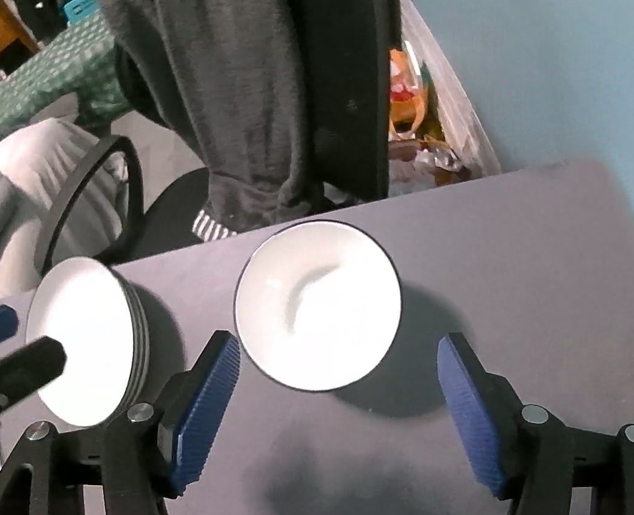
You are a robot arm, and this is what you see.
Operator: What's the range from the camera to pixel (302, 325), in cm?
Robot: 34.1
Operator: Tell me the distance between the camera and pixel (458, 501). In cm, please.
Robot: 27.5
Operator: Looking at this photo, what's the depth of pixel (302, 153), in cm?
Robot: 50.9
Operator: Give me the depth of pixel (385, 500). In cm, please.
Robot: 29.0
Operator: Need depth of pixel (333, 144) from the camera. In cm, please.
Robot: 47.5
Operator: How far does the camera sit from pixel (453, 277), in cm?
Robot: 33.8
Operator: Depth estimate for pixel (600, 152), please. In cm, please.
Robot: 29.9
Operator: Please compute the straight-line distance between pixel (458, 501) and pixel (385, 500). In cm, please.
Robot: 6.9
